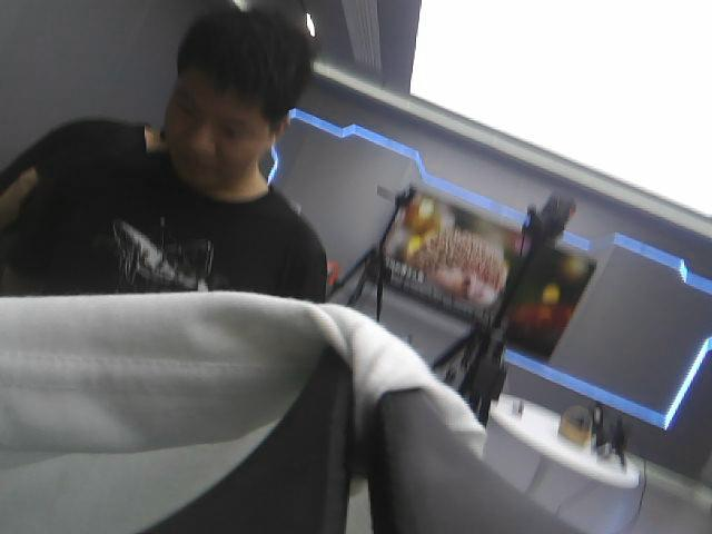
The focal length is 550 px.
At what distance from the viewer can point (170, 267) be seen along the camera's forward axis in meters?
0.741

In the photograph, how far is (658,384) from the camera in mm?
4103

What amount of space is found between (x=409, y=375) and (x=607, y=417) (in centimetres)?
321.3

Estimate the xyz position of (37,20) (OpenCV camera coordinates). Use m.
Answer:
(-1.367, -0.951, 2.386)

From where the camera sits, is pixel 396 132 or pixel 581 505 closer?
pixel 581 505

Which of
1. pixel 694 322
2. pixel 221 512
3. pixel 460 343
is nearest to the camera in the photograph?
pixel 221 512

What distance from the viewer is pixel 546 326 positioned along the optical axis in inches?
179.37

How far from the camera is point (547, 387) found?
14.535 ft

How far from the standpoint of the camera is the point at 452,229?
455.0 cm

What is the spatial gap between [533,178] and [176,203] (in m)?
4.001

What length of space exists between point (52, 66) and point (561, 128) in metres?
2.988

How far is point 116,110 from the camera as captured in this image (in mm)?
3077

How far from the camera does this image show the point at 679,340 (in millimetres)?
4077

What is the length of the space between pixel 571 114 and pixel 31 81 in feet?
9.665

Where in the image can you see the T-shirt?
(134, 367)

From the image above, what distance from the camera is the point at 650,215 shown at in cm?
427.2

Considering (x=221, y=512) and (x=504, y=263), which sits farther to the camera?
(x=504, y=263)

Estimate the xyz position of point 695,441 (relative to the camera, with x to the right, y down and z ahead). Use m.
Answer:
(2.459, 1.441, 3.997)
